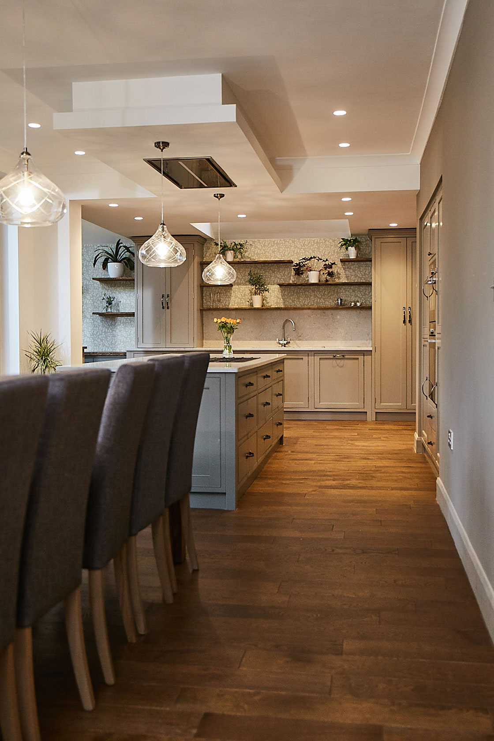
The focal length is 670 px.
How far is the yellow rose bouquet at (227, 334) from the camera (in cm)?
576.6
